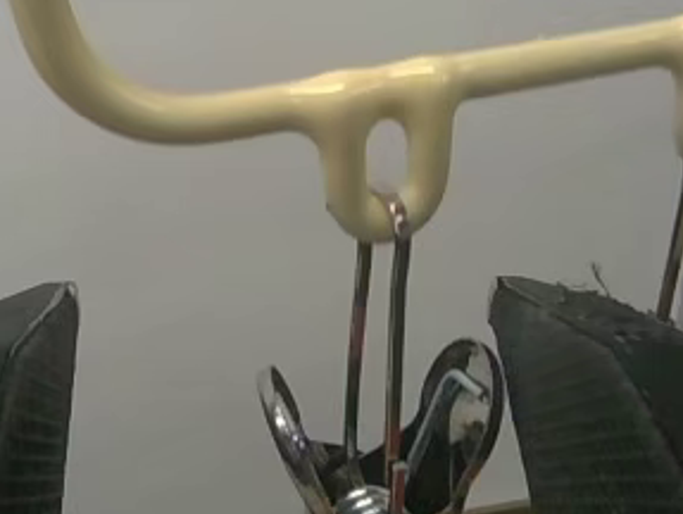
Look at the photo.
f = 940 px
The depth at pixel (679, 436) is 2.8 in.
Of pixel (431, 89) and pixel (627, 434), nearest the camera position is pixel (627, 434).
The depth of pixel (591, 362) is 3.3 in.
Along the camera's viewing axis, pixel (536, 477) is 3.9 in out.
Along the camera's viewing axis, pixel (546, 405) is 3.7 in out.
